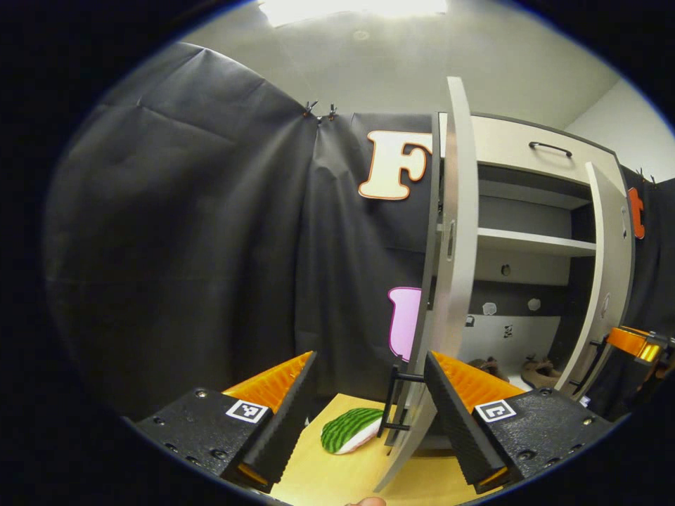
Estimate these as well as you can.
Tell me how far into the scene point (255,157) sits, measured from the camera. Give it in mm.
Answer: I'd estimate 538 mm.
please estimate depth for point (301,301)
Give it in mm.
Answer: Looks like 682 mm.
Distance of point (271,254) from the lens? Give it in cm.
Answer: Estimated at 61.0 cm.
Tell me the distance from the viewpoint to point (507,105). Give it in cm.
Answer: About 71.2 cm.
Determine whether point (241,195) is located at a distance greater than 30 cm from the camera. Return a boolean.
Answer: True
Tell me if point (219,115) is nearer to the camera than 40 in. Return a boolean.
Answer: True
